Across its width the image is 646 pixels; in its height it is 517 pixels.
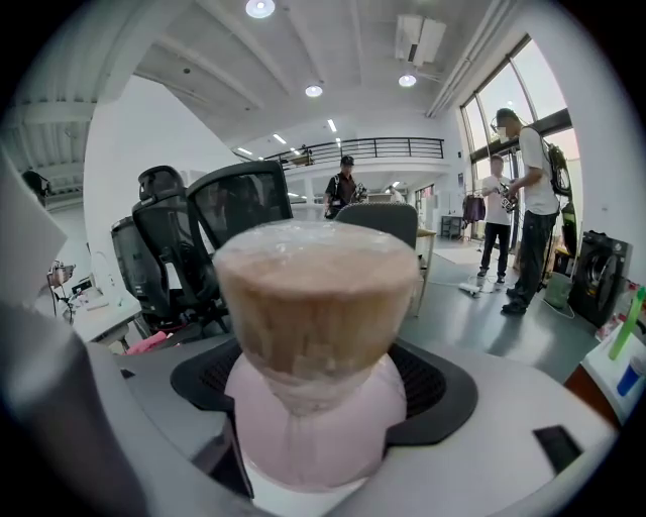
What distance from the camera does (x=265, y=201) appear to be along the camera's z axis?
48.7cm

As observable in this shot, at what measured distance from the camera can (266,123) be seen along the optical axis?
3.51 m

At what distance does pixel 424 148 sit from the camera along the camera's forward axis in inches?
126.14

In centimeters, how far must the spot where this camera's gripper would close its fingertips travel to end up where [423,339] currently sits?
101.5

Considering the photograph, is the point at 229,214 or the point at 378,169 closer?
the point at 229,214

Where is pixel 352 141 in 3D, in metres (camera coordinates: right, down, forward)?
(0.834, -3.301, 3.676)

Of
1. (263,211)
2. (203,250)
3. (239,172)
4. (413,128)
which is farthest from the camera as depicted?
(413,128)

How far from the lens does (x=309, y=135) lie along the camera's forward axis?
3869mm

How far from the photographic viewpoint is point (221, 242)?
632 mm

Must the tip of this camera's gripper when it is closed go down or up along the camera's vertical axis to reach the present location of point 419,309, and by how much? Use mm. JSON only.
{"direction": "down", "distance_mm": 324}

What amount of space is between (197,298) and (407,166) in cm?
488.2

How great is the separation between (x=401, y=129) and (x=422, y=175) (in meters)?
1.41

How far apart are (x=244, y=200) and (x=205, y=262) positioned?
493 millimetres

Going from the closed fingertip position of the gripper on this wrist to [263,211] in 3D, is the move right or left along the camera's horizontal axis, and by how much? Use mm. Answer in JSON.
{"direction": "left", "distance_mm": 204}

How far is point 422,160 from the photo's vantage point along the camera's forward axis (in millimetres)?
3274

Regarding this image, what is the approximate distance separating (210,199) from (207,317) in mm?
899

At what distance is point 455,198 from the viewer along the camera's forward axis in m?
3.02

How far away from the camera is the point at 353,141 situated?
11.989 ft

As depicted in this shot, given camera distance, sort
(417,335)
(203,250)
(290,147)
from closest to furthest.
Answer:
(203,250)
(417,335)
(290,147)

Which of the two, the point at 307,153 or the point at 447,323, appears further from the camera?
the point at 307,153

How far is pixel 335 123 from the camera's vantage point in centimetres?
353.4

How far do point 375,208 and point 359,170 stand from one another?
163.19 inches

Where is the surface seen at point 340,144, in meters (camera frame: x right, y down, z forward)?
(0.499, -3.272, 3.801)

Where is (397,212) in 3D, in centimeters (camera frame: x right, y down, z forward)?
(25.4, -15.7, 48.3)

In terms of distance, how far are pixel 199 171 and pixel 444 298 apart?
3542mm

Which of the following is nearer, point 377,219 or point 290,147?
point 377,219

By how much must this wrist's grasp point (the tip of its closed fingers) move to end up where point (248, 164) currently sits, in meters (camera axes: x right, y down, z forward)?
(-0.222, -0.343, 0.292)
